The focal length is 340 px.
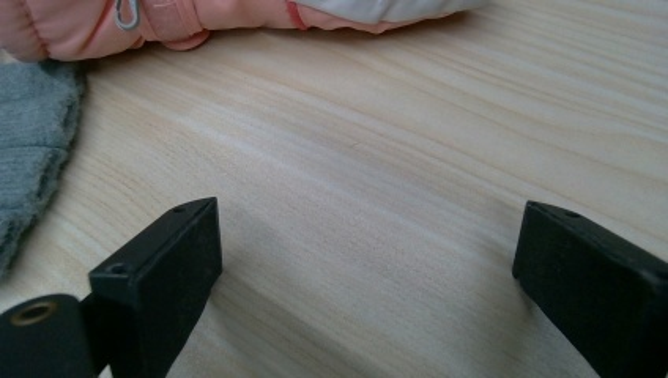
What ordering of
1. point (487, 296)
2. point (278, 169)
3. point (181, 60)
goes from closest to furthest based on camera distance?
point (487, 296) → point (278, 169) → point (181, 60)

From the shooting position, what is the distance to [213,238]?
80 mm

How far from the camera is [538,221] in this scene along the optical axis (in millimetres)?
79

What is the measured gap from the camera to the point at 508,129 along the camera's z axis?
0.129m

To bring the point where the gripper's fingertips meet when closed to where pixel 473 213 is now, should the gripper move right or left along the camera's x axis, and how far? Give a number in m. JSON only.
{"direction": "right", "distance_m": 0.038}

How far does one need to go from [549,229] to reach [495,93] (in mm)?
80

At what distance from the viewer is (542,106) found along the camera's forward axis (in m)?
0.134

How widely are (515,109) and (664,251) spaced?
0.066m

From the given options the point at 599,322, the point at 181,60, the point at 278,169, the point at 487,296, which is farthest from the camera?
the point at 181,60

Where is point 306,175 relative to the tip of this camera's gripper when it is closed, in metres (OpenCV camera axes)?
(-0.018, -0.011, 0.009)

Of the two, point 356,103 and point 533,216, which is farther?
point 356,103

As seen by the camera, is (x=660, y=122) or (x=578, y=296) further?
(x=660, y=122)

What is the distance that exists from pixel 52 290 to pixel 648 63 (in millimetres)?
237

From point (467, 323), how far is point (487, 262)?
20 millimetres

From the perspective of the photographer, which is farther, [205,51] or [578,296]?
[205,51]

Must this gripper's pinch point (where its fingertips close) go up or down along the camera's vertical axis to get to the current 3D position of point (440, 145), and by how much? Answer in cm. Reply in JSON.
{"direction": "up", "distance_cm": 2.2}

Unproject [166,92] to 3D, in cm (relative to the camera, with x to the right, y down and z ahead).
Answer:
(-6.8, -3.9, 13.8)

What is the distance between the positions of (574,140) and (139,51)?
18.2 cm

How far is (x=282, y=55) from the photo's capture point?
5.82 inches

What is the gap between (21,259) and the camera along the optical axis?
10.8 cm

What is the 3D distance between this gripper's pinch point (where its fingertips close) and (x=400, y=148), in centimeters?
3.0

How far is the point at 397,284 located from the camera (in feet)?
0.340

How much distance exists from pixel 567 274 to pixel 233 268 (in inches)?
3.45

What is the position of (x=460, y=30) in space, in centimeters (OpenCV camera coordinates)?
(5.8, -7.2, 15.5)

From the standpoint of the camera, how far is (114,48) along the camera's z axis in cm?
13.3

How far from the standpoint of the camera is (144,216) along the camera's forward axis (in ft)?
0.375

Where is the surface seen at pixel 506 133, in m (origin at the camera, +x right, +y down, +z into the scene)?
(0.065, -0.021, 0.129)
